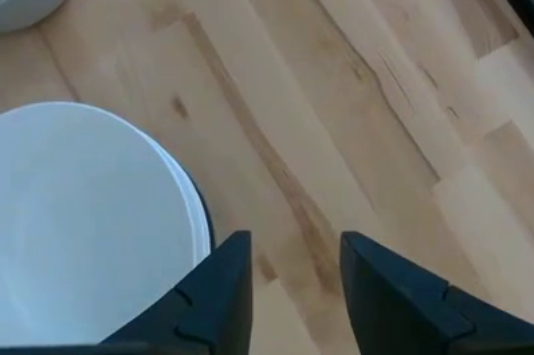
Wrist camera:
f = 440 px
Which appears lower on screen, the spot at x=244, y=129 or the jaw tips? The jaw tips
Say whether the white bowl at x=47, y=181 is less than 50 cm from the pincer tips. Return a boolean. True
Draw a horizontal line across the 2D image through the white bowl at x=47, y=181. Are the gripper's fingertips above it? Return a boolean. False
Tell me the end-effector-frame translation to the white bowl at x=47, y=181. 13.6 cm to the left, 3.6 cm down, 13.7 cm forward
